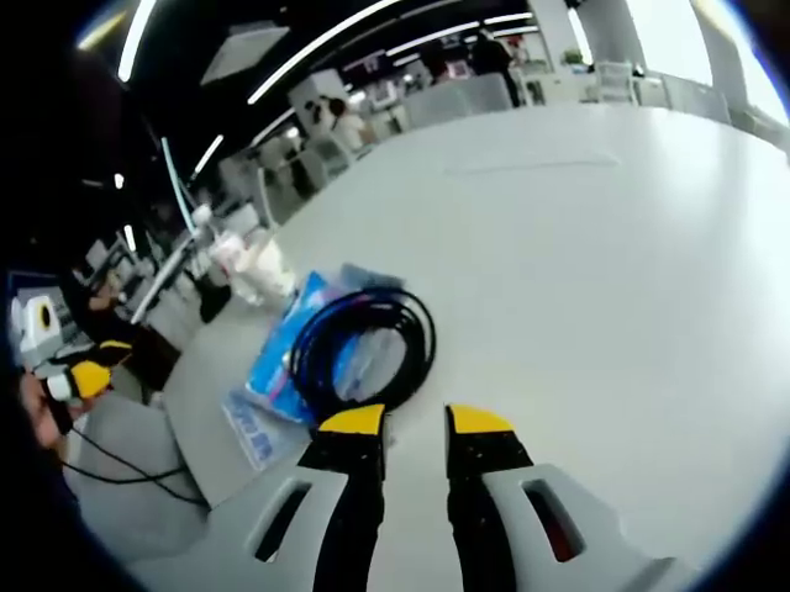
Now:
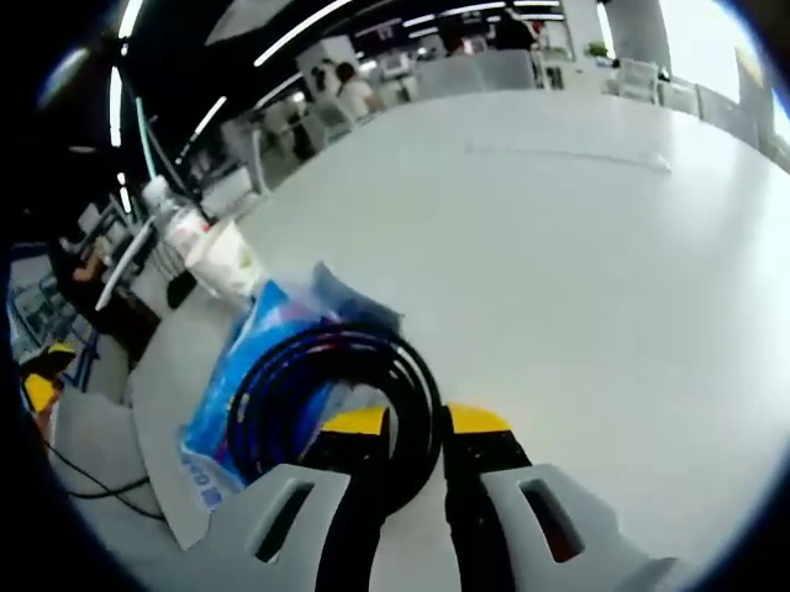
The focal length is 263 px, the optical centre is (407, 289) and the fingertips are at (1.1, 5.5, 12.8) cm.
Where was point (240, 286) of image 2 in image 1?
[280, 288]
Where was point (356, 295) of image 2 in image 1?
[374, 276]
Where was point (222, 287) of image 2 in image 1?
[266, 289]
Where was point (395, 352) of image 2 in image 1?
[402, 304]
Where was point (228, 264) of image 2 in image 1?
[272, 270]
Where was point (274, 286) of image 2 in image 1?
[316, 276]
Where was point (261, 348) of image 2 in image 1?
[308, 316]
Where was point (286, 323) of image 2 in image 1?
[326, 300]
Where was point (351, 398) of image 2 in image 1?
[373, 340]
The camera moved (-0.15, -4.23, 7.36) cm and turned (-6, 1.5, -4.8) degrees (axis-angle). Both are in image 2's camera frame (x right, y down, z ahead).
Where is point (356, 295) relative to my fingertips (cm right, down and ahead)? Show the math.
Same point in image 1: (374, 276)
Lens distortion: small
Without the rotation = (374, 276) rotated by (6, -1.5, 4.8) degrees = (369, 245)
Parallax in y = 245 - 295 = -50 px
Pixels from centre = 245 - 289 = -44 px
Depth = (focal length * move down - pixels from centre * move ahead) / parallax = (263 * (-4.23) - (-44) * 7.36) / (-50) = (-1112.49 - (-323.84)) / (-50) = -788.65 / (-50) = 15.8 cm
Right of the camera = (x - centre x) * depth / focal length = (356 - 407) * 15.8 / 263 = -3.1 cm
Down from the camera = (y - centre y) * depth / focal length = (295 - 289) * 15.8 / 263 = 0.4 cm
Offset = (right, down, depth) - fingertips = (-3.1, 0.4, 15.8) - (1.1, 5.5, 12.8) = (-4.2, -5.1, 3.0) cm
Between the fingers? no
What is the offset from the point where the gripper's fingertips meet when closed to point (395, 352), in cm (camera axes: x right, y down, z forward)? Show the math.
Same point in image 1: (402, 304)
Lens distortion: small
Without the rotation = (402, 304) rotated by (6, -1.5, 4.8) degrees = (395, 276)
Parallax in y = 276 - 352 = -76 px
Pixels from centre = 276 - 289 = -13 px
Depth = (focal length * move down - pixels from centre * move ahead) / parallax = (263 * (-4.23) - (-13) * 7.36) / (-76) = (-1112.49 - (-95.68)) / (-76) = -1016.81 / (-76) = 13.4 cm
Right of the camera = (x - centre x) * depth / focal length = (395 - 407) * 13.4 / 263 = -0.6 cm
Down from the camera = (y - centre y) * depth / focal length = (352 - 289) * 13.4 / 263 = 3.2 cm
Offset = (right, down, depth) - fingertips = (-0.6, 3.2, 13.4) - (1.1, 5.5, 12.8) = (-1.7, -2.3, 0.6) cm
Between the fingers? no
